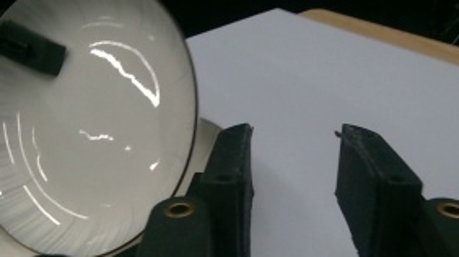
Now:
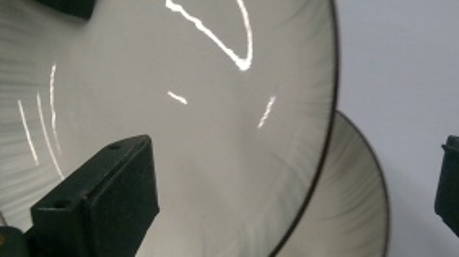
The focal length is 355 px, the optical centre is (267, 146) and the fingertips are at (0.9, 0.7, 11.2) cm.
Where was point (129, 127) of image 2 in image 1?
[83, 143]
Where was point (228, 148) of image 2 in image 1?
[146, 149]
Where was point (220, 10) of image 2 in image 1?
[142, 73]
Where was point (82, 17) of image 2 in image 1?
[53, 74]
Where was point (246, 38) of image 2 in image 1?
[155, 88]
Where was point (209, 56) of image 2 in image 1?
[136, 98]
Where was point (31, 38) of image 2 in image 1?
[15, 87]
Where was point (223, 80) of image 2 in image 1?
[144, 111]
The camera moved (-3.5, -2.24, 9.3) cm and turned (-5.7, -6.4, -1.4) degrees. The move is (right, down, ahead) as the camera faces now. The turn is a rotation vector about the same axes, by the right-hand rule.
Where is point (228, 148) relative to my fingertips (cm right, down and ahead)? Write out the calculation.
In image 1: (146, 149)
Lens distortion: small
Without the rotation = (146, 149) rotated by (5.7, 6.4, 1.4) degrees = (189, 112)
Disparity in x = 189 - 228 = -39 px
Pixels from centre = 189 - 267 = -78 px
Depth = (focal length × move right - pixels from centre × move ahead) / disparity = (355 × (-3.5) - (-78) × 9.3) / (-39) = (-1242.5 - (-725.4)) / (-39) = -517.1 / (-39) = 13.3 cm
Right of the camera = (x - centre x) × depth / focal length = (228 - 267) × 13.3 / 355 = -1.5 cm
Down from the camera = (y - centre y) × depth / focal length = (148 - 146) × 13.3 / 355 = 0.1 cm
From the fingertips = (right, down, depth) - fingertips = (-1.5, 0.1, 13.3) - (0.9, 0.7, 11.2) = (-2.4, -0.6, 2.1) cm
Is that point where the fingertips would close? no
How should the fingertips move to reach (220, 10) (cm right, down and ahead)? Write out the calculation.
In image 1: (142, 73)
Lens distortion: small
Without the rotation = (142, 73) rotated by (5.7, 6.4, 1.4) degrees = (185, 36)
Disparity in x = 185 - 220 = -35 px
Pixels from centre = 185 - 267 = -82 px
Depth = (focal length × move right - pixels from centre × move ahead) / disparity = (355 × (-3.5) - (-82) × 9.3) / (-35) = (-1242.5 - (-762.6)) / (-35) = -479.9 / (-35) = 13.7 cm
Right of the camera = (x - centre x) × depth / focal length = (220 - 267) × 13.7 / 355 = -1.8 cm
Down from the camera = (y - centre y) × depth / focal length = (10 - 146) × 13.7 / 355 = -5.2 cm
From the fingertips = (right, down, depth) - fingertips = (-1.8, -5.2, 13.7) - (0.9, 0.7, 11.2) = (-2.7, -5.9, 2.5) cm
Is that point where the fingertips would close? no
